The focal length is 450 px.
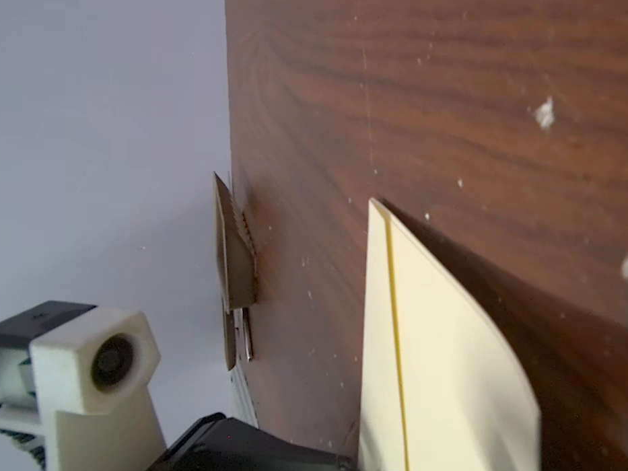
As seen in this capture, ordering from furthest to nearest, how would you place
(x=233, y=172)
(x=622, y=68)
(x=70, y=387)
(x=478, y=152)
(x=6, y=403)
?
(x=233, y=172) > (x=6, y=403) > (x=70, y=387) > (x=478, y=152) > (x=622, y=68)

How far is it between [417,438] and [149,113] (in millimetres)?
491

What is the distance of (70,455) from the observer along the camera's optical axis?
20.6cm

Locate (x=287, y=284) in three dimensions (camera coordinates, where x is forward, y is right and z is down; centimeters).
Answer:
(34.0, -1.5, 3.3)

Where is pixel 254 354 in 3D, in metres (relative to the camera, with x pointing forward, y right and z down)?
(0.487, -0.052, 0.112)

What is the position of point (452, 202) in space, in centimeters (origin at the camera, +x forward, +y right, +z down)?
(12.4, 4.0, -0.9)

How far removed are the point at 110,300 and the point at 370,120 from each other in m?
0.513

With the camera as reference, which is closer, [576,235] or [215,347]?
[576,235]

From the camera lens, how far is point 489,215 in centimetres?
10.9

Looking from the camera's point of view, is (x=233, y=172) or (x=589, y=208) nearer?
(x=589, y=208)

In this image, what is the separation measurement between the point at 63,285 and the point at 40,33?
24.2cm

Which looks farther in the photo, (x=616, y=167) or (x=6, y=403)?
(x=6, y=403)

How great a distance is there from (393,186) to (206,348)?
21.28 inches

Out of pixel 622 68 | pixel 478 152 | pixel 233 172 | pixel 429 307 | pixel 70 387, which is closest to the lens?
pixel 622 68

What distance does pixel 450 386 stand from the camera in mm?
125

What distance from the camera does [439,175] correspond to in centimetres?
12.9

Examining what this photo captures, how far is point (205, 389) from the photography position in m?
0.672

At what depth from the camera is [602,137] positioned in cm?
7.6

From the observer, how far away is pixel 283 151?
33.2 centimetres

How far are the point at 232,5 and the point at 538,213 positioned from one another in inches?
19.54

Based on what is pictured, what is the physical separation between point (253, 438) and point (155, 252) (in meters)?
0.403

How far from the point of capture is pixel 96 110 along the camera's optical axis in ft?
1.805

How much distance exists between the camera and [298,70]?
0.274m
